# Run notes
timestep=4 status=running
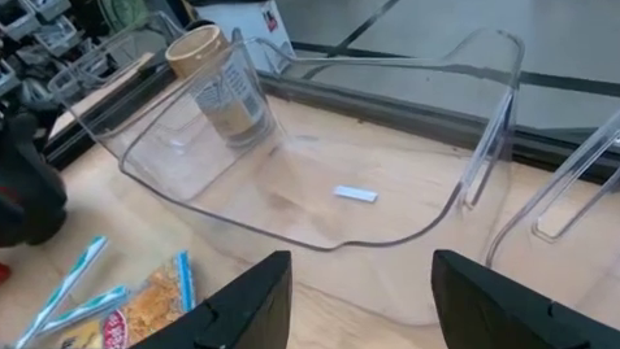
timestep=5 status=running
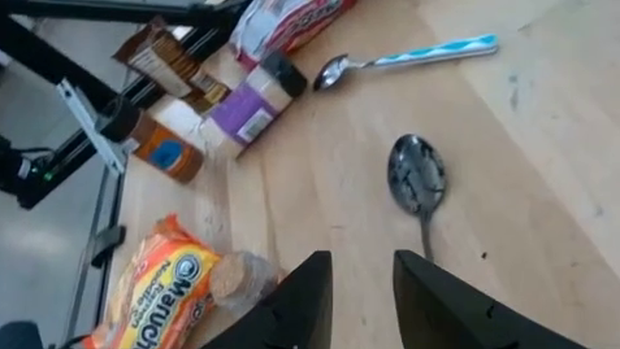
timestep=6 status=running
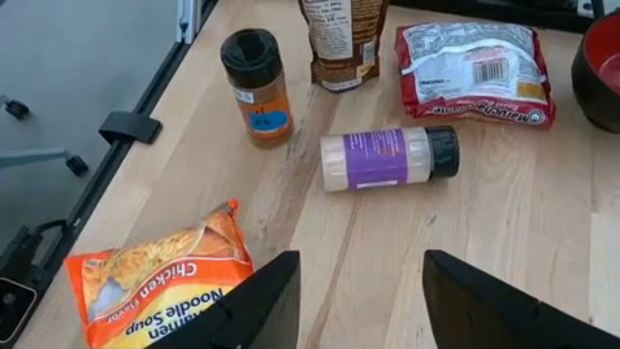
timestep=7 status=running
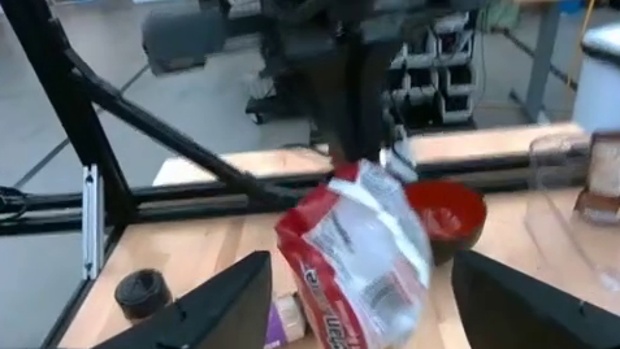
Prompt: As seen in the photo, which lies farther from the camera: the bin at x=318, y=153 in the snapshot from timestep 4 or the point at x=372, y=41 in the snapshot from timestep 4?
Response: the point at x=372, y=41 in the snapshot from timestep 4

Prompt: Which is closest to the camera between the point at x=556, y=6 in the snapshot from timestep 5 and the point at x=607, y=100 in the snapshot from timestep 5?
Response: the point at x=607, y=100 in the snapshot from timestep 5

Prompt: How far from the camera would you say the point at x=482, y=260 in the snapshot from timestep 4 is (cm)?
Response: 26.7 centimetres

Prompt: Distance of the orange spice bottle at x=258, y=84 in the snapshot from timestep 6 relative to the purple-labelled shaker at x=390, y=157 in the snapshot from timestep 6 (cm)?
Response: 11.8 centimetres

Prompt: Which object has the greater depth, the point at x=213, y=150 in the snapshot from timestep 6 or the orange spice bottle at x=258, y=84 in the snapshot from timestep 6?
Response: the point at x=213, y=150 in the snapshot from timestep 6

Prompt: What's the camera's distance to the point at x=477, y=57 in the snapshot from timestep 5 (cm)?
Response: 31.1 centimetres

